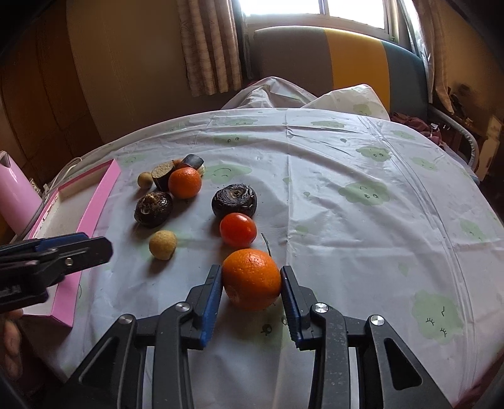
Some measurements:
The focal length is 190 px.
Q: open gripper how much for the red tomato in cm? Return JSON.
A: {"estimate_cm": 3.1}
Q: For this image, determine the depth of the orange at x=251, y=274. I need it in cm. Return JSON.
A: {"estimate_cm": 10.5}
